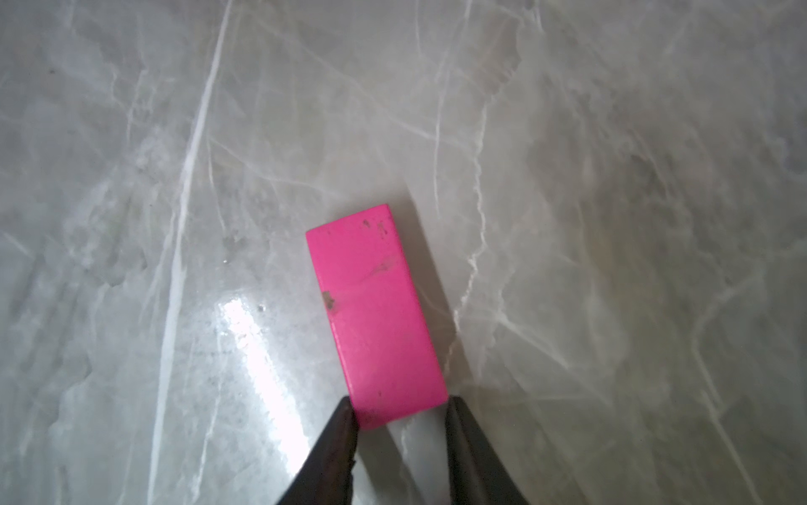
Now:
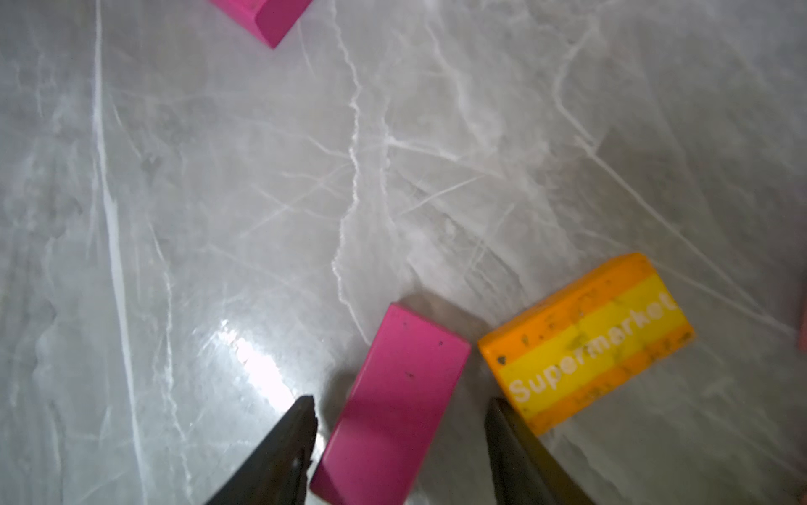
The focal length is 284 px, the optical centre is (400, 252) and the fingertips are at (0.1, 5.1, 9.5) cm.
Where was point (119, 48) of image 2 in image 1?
[232, 95]
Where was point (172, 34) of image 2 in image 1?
[295, 101]
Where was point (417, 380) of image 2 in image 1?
out of view
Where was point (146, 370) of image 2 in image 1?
[172, 470]
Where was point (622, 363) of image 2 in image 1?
out of view
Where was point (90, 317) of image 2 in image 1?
[126, 389]
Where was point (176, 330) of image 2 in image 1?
[216, 440]
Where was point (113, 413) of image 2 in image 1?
[125, 504]
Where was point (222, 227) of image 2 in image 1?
[294, 345]
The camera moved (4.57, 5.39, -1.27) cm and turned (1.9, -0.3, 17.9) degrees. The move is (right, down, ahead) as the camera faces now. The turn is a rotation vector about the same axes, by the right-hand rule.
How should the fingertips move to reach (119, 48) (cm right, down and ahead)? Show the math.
Match in image 1: (232, 95)
Lens distortion: small
With the camera's turn undone = (232, 95) rotated by (-1.9, 0.3, -17.9) degrees = (198, 165)
Parallax in y = 165 − 48 = 117 px
Pixels from centre = 165 − 252 = -87 px
Depth = (focal length × move down − pixels from centre × move ahead) ÷ parallax = (284 × 5.39 − (-87) × (-1.27)) ÷ 117 = (1530.76 − 110.49) ÷ 117 = 1420.27 ÷ 117 = 12.1 cm
Right of the camera ≈ -12.1 cm
Down from the camera ≈ -8.1 cm
From the fingertips = (right, down, depth) − fingertips = (-12.1, -8.1, 12.1) − (0.1, 5.1, 9.5) = (-12.2, -13.2, 2.6) cm
Between the fingers? no
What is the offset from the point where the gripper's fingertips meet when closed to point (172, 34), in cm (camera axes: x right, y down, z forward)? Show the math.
Match in image 1: (295, 101)
Lens distortion: small
With the camera's turn undone = (295, 101) rotated by (-1.9, 0.3, -17.9) degrees = (259, 151)
Parallax in y = 151 − 34 = 117 px
Pixels from centre = 151 − 252 = -101 px
Depth = (focal length × move down − pixels from centre × move ahead) ÷ parallax = (284 × 5.39 − (-101) × (-1.27)) ÷ 117 = (1530.76 − 128.27) ÷ 117 = 1402.49 ÷ 117 = 12.0 cm
Right of the camera ≈ -9.7 cm
Down from the camera ≈ -8.6 cm
From the fingertips = (right, down, depth) − fingertips = (-9.7, -8.6, 12.0) − (0.1, 5.1, 9.5) = (-9.8, -13.7, 2.5) cm
Between the fingers? no
